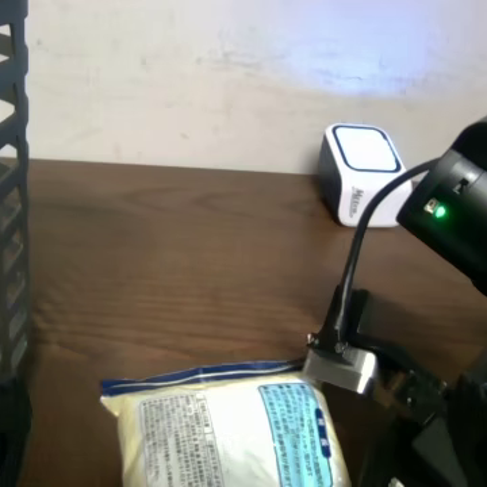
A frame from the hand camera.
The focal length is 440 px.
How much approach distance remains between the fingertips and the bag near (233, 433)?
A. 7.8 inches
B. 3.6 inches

B. 3.6 inches

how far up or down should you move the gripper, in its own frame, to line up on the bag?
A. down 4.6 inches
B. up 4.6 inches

A. down 4.6 inches

